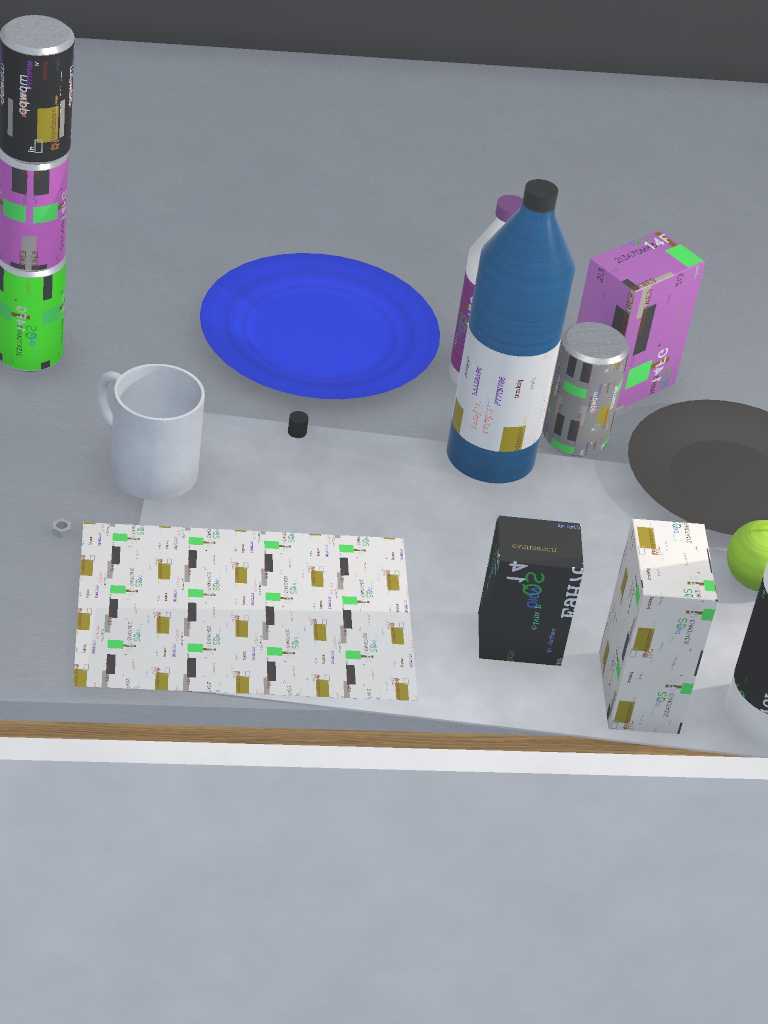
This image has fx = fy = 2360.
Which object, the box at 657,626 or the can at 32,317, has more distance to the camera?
the can

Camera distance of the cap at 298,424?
around 2.28 m

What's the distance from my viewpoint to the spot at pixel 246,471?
around 2.25 m

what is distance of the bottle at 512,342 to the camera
around 2.17 m

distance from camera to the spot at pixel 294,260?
around 2.50 m

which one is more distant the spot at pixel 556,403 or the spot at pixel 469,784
the spot at pixel 556,403

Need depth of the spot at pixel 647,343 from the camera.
around 2.35 m

